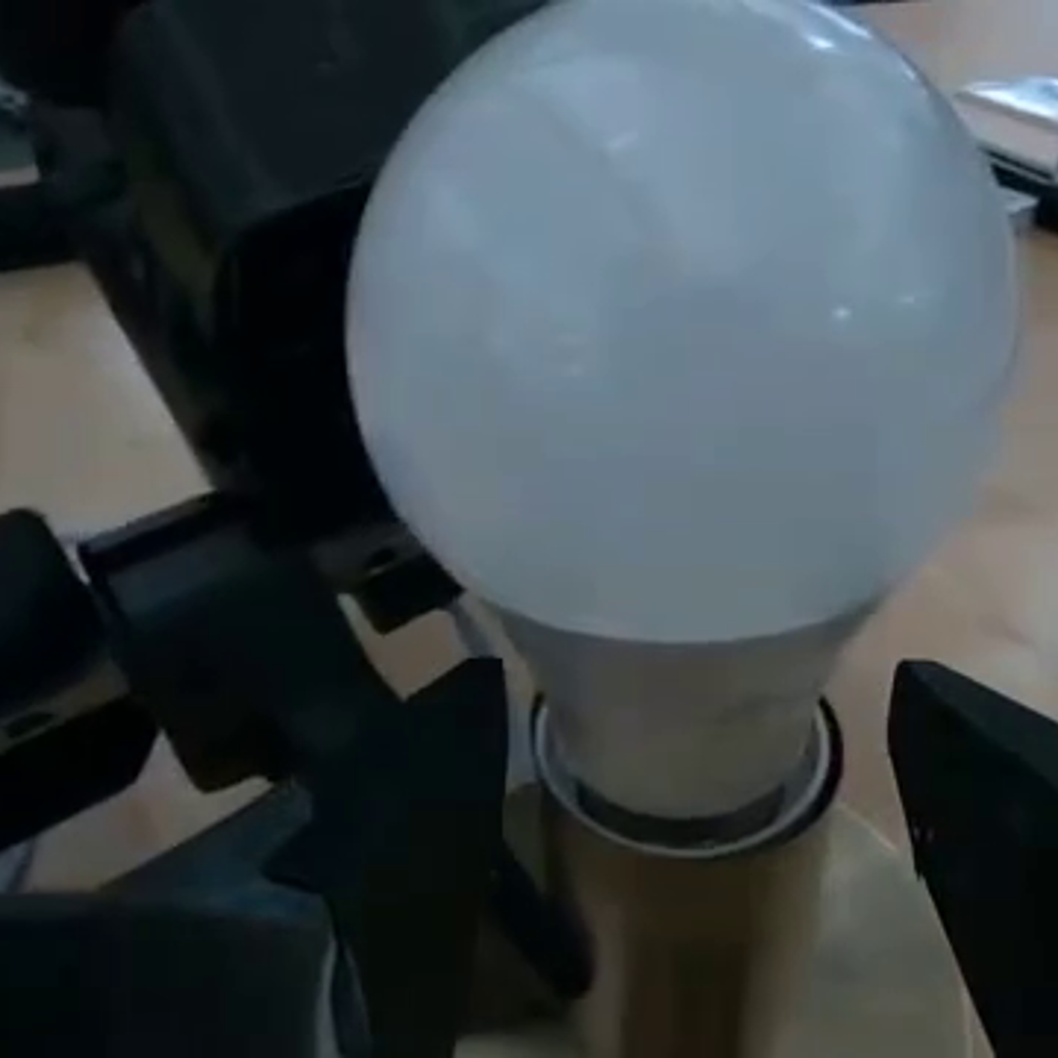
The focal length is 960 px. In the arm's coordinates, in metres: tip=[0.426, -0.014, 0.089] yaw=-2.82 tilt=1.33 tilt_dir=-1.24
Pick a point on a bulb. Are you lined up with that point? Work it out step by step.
Bulb: at (686, 274)
Going straight down, the gripper lands at: (697, 700)
Error right in the picture ≈ -0.003 m
Error up in the picture ≈ -0.014 m, after correcting for the viewing angle (in raw pixels, the point is above the landing spot)
Picture right, in the arm's axes = (cos(yaw), sin(yaw)) = (cos(-2.82), sin(-2.82)) = (-0.949, -0.316)
Picture up, in the arm's axes = (-sin(yaw), cos(yaw)) = (0.316, -0.949)
Move = error right × picture right + error up × picture up = -0.003 × (-0.949, -0.316) + (-0.014) × (0.316, -0.949) = (-0.002, 0.014) m
Target = tip + move = (0.426, -0.014) + (-0.002, 0.014) = (0.424, 0.000) m
Distance to move = √((-0.002)² + 0.014²) = 0.014 m
Lined up (within 0.02 m)? 0.014 < 0.02, so yes
